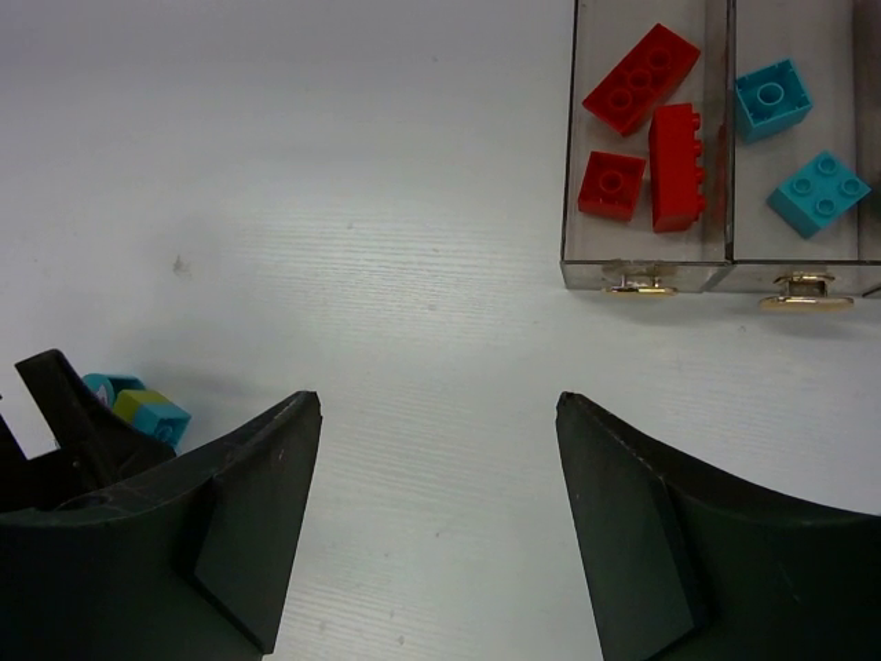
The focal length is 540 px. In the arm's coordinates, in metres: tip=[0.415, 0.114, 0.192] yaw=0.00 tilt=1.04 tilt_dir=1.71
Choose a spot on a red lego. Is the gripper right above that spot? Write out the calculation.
Red lego: pixel (658, 62)
Going straight down, the gripper lands at: (517, 412)
Error right in the picture ≈ 0.093 m
Error up in the picture ≈ 0.201 m
Picture right, in the arm's axes = (cos(yaw), sin(yaw)) = (cos(0.00), sin(0.00)) = (1.000, 0.000)
Picture up, in the arm's axes = (-sin(yaw), cos(yaw)) = (0.000, 1.000)
Move = error right * picture right + error up * picture up = 0.093 * (1.000, 0.000) + 0.201 * (0.000, 1.000) = (0.093, 0.201) m
Goal = tip + move = (0.415, 0.114) + (0.093, 0.201) = (0.508, 0.315) m
Length of the move = sqrt(0.093^2 + 0.201^2) = 0.221 m
Lined up (within 0.02 m)? 0.221 >= 0.02, so no
